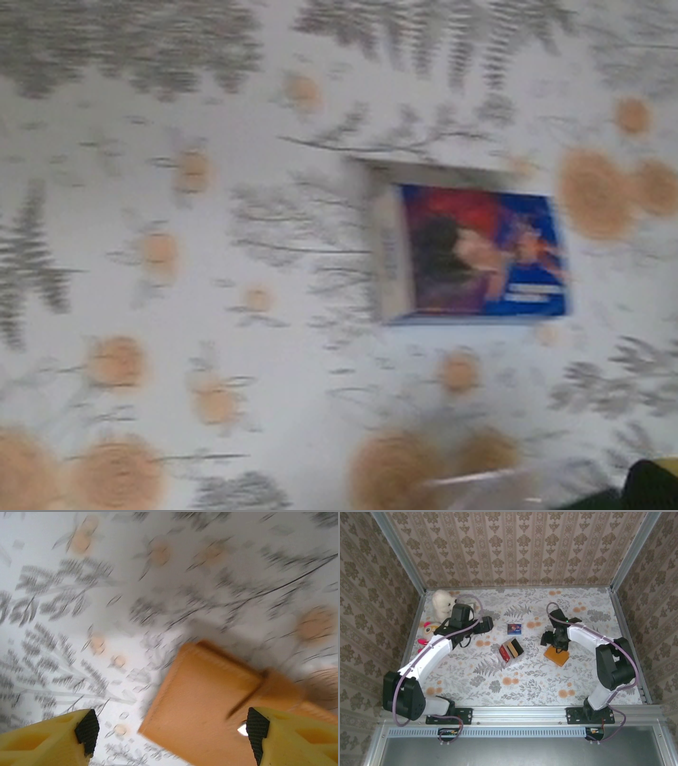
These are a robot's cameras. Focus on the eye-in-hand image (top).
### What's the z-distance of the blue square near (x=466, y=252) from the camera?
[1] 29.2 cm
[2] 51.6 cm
[1]

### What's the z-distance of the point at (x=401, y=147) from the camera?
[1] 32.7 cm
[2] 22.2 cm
[1]

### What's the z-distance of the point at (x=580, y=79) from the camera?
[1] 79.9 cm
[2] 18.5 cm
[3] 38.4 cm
[3]

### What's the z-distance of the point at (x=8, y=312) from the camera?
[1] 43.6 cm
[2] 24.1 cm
[2]

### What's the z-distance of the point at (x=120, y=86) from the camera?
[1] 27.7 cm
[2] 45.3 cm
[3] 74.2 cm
[1]

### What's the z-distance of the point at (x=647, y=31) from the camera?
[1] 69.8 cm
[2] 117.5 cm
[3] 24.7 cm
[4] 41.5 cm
[4]

